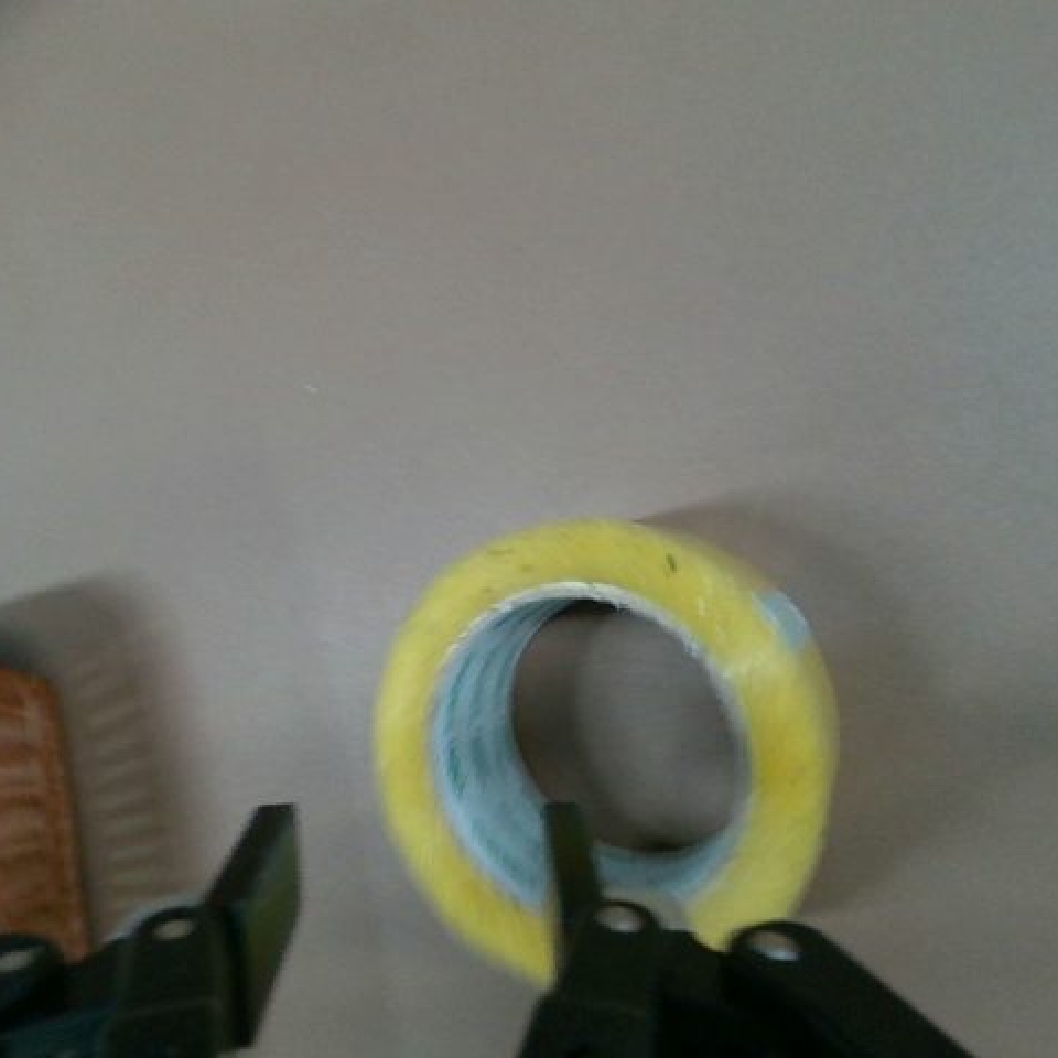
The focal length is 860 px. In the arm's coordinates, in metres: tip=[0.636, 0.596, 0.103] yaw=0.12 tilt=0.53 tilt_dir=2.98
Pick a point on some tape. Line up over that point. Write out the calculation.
Tape: pixel (461, 803)
Going straight down, the gripper lands at: (575, 755)
Error right in the picture: about -0.014 m
Error up in the picture: about -0.004 m
Picture right, in the arm's axes = (cos(yaw), sin(yaw)) = (cos(0.12), sin(0.12)) = (0.993, 0.120)
Picture up, in the arm's axes = (-sin(yaw), cos(yaw)) = (-0.120, 0.993)
Move = error right * picture right + error up * picture up = -0.014 * (0.993, 0.120) + (-0.004) * (-0.120, 0.993) = (-0.013, -0.006) m
New position = tip + move = (0.636, 0.596) + (-0.013, -0.006) = (0.623, 0.590) m
Length of the move = sqrt((-0.013)^2 + (-0.006)^2) = 0.014 m
Already lined up (within 0.02 m)? 0.014 < 0.02, so yes
